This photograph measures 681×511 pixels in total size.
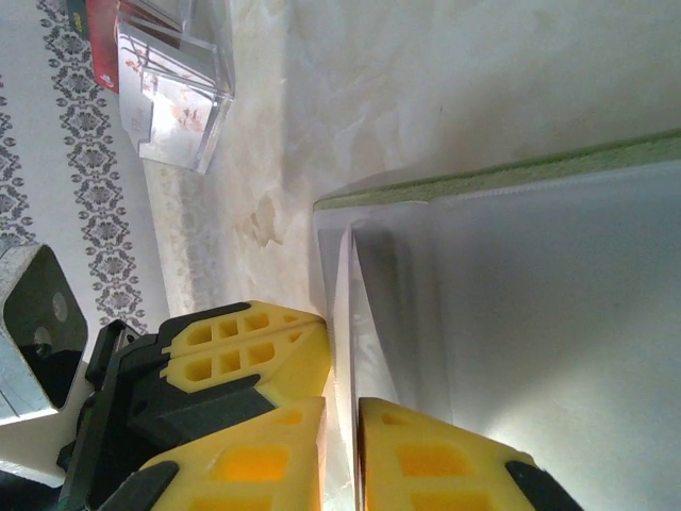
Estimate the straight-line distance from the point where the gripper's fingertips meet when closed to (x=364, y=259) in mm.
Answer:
52

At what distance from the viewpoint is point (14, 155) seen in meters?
0.632

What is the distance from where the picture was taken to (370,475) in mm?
62

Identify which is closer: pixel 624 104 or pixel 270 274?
pixel 624 104

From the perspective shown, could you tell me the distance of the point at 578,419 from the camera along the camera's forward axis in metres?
0.076

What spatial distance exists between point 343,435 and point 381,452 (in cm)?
12.3

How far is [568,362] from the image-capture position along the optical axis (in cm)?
7.6

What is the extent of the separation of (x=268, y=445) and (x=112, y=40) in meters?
0.280

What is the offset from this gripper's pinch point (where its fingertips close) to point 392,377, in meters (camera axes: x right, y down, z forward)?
(0.015, 0.001, 0.035)

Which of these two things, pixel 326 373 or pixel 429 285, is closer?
pixel 429 285

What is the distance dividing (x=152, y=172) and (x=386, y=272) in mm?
547

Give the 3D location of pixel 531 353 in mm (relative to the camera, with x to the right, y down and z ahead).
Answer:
(38, 19, 83)

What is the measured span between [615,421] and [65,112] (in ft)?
2.656

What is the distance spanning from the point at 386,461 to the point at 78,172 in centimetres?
76.8

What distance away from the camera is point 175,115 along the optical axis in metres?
0.264

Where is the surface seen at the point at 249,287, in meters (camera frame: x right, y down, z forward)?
(-0.060, 0.019, 0.278)

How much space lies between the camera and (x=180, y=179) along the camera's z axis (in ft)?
1.366

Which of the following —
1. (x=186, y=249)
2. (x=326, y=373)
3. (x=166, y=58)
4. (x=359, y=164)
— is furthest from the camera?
(x=186, y=249)

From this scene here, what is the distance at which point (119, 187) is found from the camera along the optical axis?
27.68 inches

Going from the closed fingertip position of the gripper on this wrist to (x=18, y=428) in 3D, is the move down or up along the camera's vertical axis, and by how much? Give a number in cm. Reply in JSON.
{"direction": "down", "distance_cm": 2.7}

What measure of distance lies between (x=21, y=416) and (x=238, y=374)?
66 mm

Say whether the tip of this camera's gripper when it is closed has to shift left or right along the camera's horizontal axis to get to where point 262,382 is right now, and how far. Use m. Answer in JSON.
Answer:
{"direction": "left", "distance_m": 0.027}

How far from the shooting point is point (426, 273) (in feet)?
0.350

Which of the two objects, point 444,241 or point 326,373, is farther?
point 326,373

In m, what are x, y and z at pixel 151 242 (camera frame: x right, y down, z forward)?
(-0.332, -0.031, 0.731)

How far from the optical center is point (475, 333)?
3.75 inches

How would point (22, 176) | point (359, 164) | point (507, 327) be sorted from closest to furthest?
point (507, 327) → point (359, 164) → point (22, 176)
